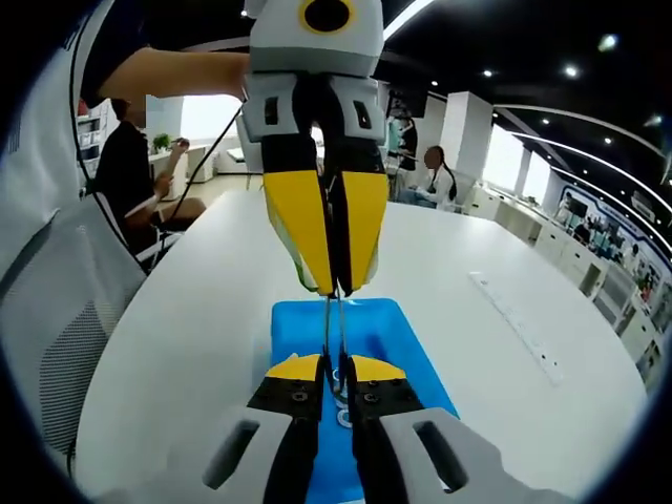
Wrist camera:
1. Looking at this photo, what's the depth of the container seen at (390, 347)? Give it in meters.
About 0.208 meters
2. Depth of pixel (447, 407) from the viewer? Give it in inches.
About 4.7 inches
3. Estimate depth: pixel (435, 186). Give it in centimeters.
About 205.0 centimeters
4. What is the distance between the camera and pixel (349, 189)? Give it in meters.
About 0.085 meters
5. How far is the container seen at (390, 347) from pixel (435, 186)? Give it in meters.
About 2.226 meters
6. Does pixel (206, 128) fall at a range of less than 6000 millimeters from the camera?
Yes
